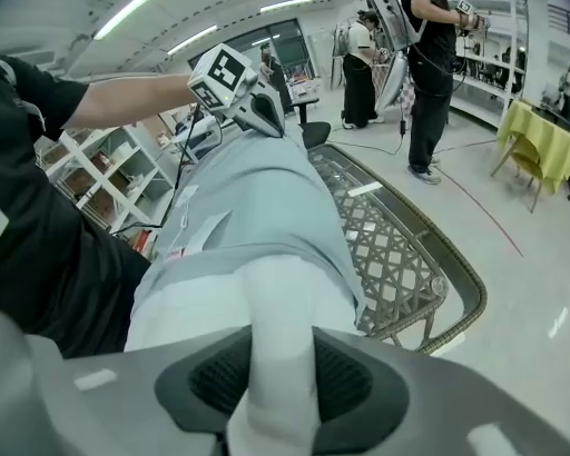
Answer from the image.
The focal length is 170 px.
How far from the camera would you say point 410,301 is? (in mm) About 204 mm.
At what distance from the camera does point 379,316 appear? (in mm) I'd estimate 209 mm.
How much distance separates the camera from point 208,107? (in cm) Roughly 24.6 cm.
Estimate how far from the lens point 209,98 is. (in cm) About 22.1 cm.
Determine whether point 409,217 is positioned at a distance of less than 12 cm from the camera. no
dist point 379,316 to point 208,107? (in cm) About 43.6 cm, straight-line.
